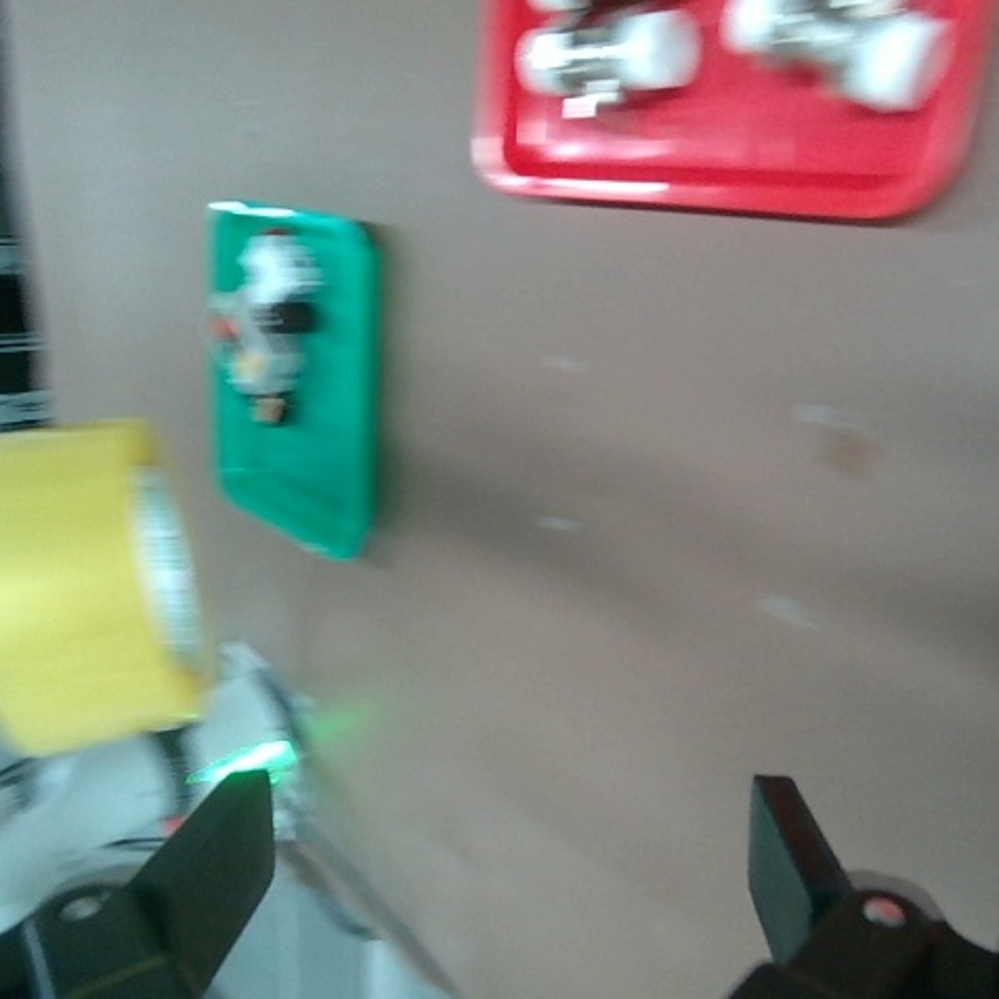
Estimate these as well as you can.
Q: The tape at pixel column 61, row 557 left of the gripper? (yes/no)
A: Yes.
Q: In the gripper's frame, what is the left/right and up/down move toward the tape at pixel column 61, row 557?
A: You'd move 15.0 centimetres to the left and 3.1 centimetres up.
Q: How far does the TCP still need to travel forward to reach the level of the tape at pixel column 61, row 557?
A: Close to 9.6 centimetres.
